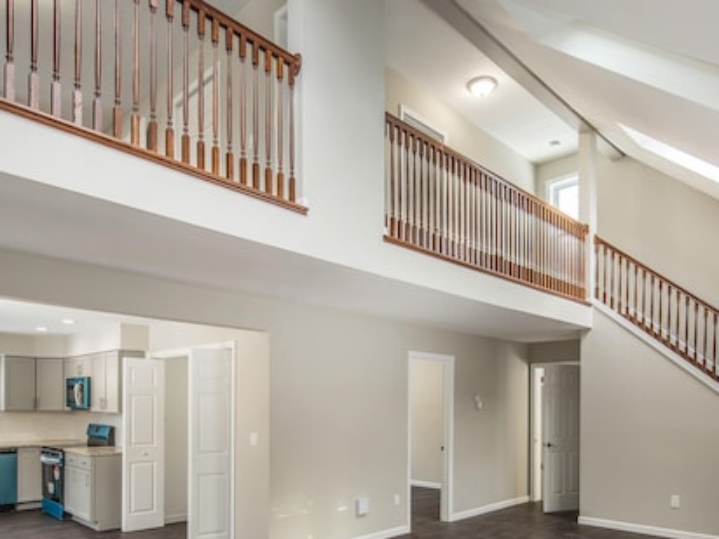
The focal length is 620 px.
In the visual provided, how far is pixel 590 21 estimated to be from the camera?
4.05 m

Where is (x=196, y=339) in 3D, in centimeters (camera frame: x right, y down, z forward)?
(-173, 75, 664)

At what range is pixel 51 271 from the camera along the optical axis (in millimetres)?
4261

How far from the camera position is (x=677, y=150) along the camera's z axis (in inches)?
251

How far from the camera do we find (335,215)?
4.14 metres

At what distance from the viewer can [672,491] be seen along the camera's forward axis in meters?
6.65

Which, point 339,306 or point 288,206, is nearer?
point 288,206

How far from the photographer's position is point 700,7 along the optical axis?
2.83 metres

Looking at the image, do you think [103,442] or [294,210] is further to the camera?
[103,442]

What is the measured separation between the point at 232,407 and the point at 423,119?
4145 mm

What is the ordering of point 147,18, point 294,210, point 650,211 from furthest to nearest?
point 650,211 > point 147,18 > point 294,210

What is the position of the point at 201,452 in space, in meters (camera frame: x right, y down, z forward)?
(-1.54, 1.80, 6.06)

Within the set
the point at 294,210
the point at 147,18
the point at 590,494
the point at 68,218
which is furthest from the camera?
the point at 590,494

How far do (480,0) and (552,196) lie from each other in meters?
5.38

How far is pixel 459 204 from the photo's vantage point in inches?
216

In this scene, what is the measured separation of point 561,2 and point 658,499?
5.46m

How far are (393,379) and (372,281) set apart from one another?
2.40 m

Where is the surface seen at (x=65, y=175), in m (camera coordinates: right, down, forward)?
(-1.28, -0.41, 2.78)

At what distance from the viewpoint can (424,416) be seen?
10.4 metres

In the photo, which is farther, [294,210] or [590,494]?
[590,494]

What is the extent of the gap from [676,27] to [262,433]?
441cm

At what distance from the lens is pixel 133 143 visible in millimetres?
3091

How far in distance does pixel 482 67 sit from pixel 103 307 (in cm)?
478
